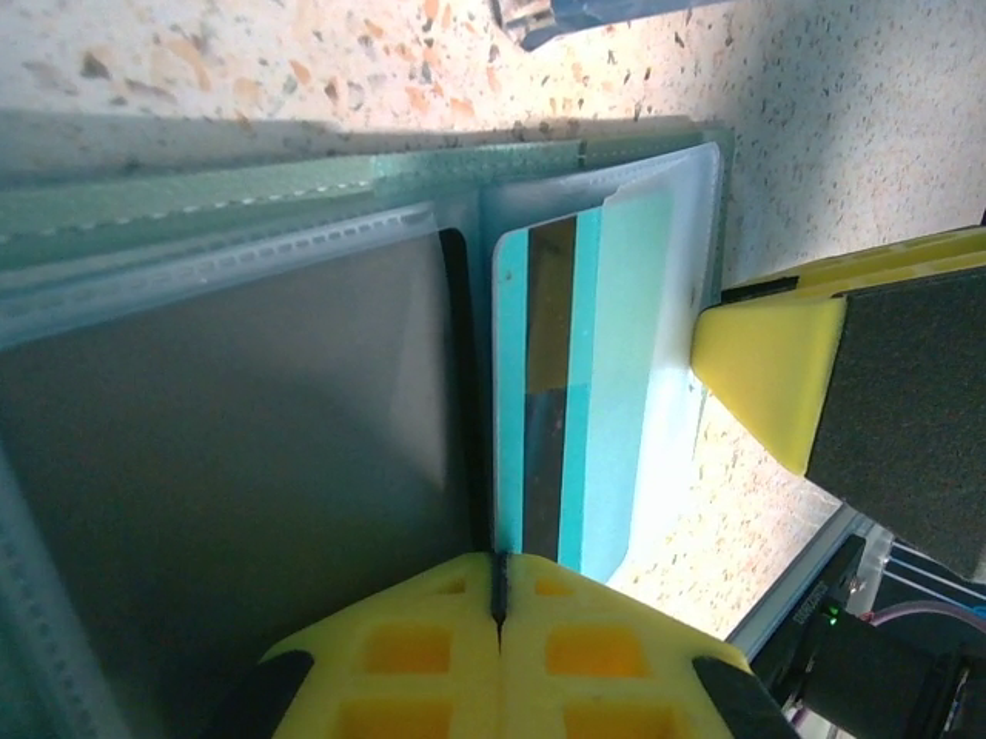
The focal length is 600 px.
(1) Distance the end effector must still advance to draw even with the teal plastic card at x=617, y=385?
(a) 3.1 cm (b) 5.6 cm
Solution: (a) 3.1 cm
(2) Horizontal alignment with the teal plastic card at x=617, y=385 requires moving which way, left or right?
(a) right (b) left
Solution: (a) right
